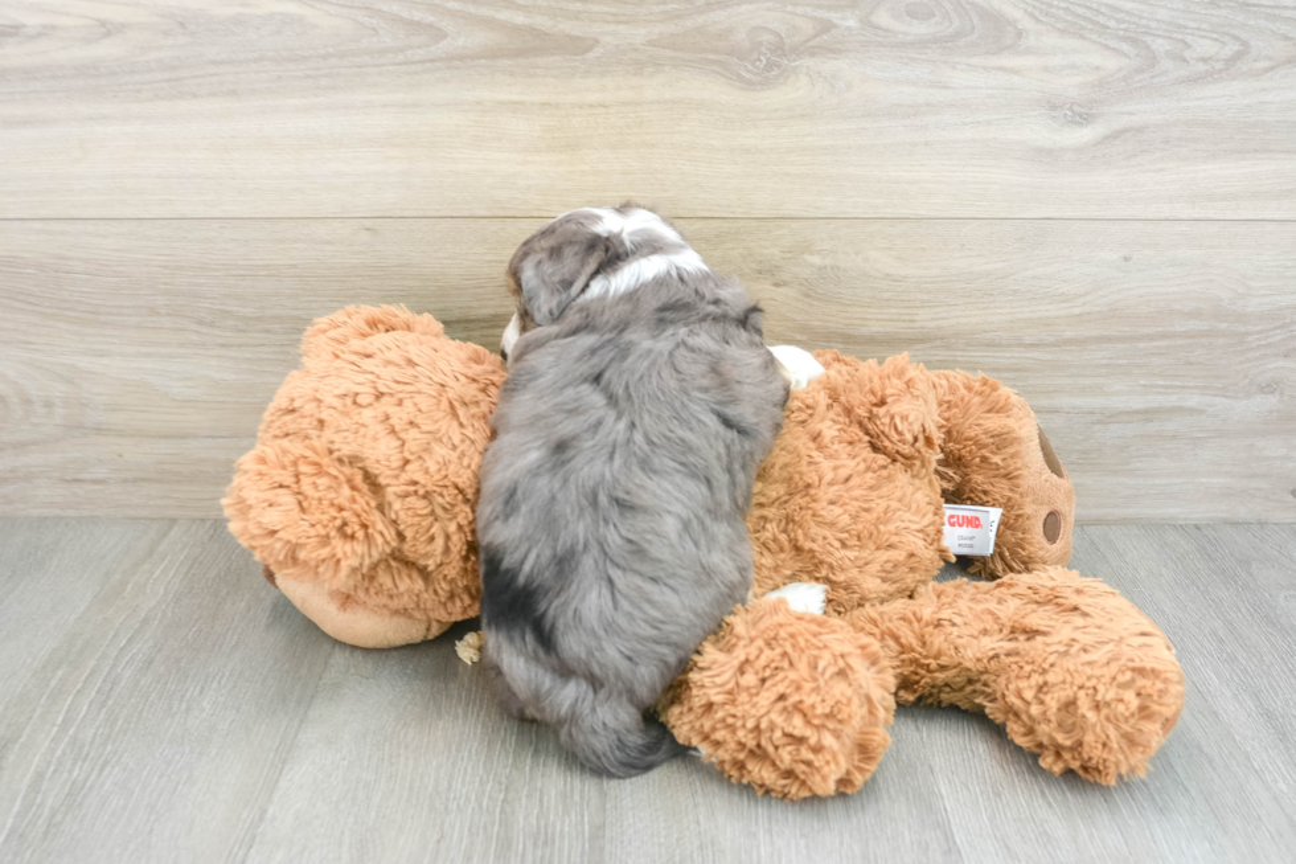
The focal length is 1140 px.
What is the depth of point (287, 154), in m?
0.667
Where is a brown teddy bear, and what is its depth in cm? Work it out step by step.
Pixel: (813, 545)
Endpoints: (251, 453), (1171, 651)
Span in pixels = √((1171 - 251)² + (651 - 453)²) = 941 px
True span ≈ 48.9 cm
Distance from the camera = focal length × true span / span in pixels = 1140 × 48.9 / 941 = 59.2 cm
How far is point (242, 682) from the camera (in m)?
0.632
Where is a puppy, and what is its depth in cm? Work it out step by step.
Pixel: (616, 475)
Endpoints: (589, 765), (644, 209)
Span in pixels = √((644 - 589)² + (765 - 209)²) = 559 px
True span ≈ 26.9 cm
Distance from the camera = focal length × true span / span in pixels = 1140 × 26.9 / 559 = 54.9 cm
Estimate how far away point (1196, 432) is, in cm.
75.7
